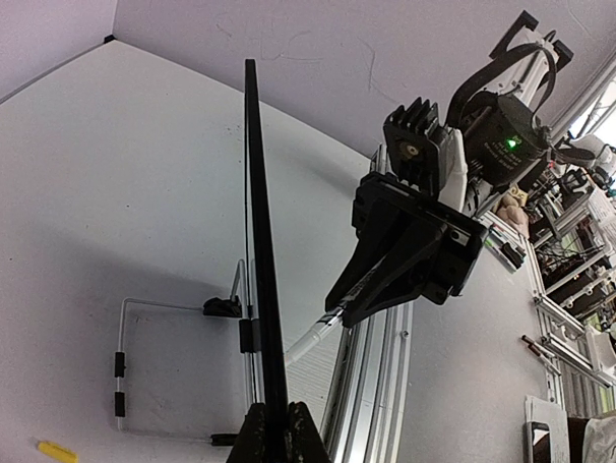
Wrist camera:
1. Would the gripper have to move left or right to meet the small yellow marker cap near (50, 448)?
Left
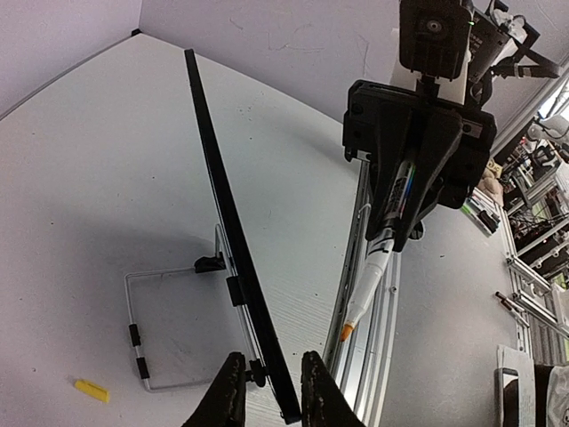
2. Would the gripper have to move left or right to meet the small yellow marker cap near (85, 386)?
Left
